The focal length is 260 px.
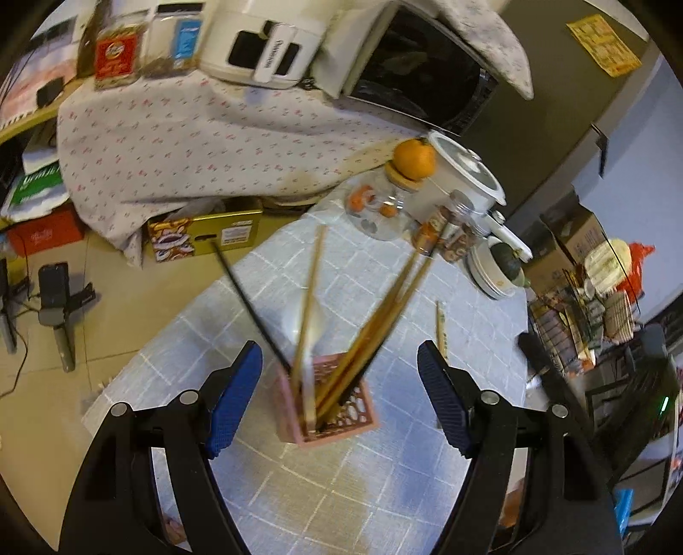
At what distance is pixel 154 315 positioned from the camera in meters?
0.48

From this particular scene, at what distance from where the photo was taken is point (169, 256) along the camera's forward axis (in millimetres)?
544

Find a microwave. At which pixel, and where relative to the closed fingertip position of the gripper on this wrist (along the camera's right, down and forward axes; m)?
(418, 73), offset (0.171, -0.489, 0.298)

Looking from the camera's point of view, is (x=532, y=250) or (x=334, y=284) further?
(x=532, y=250)

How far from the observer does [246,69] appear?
341mm

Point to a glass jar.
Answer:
(376, 205)

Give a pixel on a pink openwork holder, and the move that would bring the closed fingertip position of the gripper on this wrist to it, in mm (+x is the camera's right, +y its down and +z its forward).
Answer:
[345, 412], offset (5, 100, 113)

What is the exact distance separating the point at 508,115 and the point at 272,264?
91.5 centimetres

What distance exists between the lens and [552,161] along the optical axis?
0.58 meters

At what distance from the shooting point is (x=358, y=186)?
1.627 ft

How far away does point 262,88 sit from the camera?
0.40m

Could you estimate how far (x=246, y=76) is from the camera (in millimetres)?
354

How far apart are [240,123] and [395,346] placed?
0.51 meters

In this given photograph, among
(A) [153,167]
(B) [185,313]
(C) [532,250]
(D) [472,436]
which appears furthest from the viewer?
(C) [532,250]

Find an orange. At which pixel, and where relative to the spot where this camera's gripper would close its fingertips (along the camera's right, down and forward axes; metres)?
(414, 160), offset (0.123, -0.233, 0.267)

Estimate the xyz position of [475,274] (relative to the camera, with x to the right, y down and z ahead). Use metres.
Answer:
(0.318, -0.012, 0.568)

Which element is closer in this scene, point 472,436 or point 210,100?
point 472,436

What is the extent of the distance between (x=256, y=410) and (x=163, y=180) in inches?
18.55

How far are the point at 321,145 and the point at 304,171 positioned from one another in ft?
0.25

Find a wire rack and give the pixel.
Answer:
(589, 308)

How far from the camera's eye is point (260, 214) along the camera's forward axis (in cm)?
59.3

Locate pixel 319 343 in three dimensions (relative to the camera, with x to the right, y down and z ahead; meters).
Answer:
(-0.028, 0.084, 0.340)

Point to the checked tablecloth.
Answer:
(384, 478)
